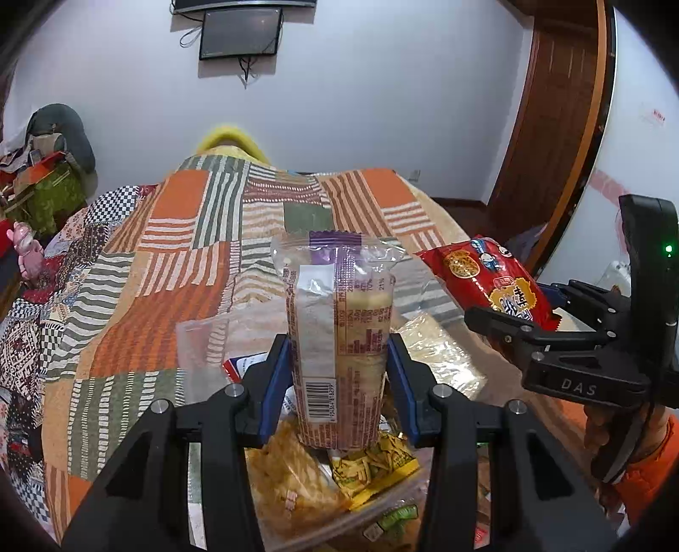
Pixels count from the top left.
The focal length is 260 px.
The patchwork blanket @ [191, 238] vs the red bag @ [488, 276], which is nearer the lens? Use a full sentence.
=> Between the red bag @ [488, 276] and the patchwork blanket @ [191, 238], the nearer to the camera turns out to be the red bag.
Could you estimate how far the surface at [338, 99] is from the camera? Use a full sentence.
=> The surface at [338, 99] lies at roughly 124.5 cm from the camera.
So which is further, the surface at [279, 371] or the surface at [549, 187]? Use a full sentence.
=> Of the surface at [279, 371] and the surface at [549, 187], the one farther from the camera is the surface at [549, 187].
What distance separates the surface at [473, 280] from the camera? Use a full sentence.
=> Seen from the camera, the surface at [473, 280] lies at a depth of 16.4 cm.
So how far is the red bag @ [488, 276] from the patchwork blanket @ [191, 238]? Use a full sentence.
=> Measured in 3D, the distance from the red bag @ [488, 276] to the patchwork blanket @ [191, 238] is 48.9 cm.
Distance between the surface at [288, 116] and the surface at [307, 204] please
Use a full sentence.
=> Between the surface at [288, 116] and the surface at [307, 204], the distance is 102.9 cm.
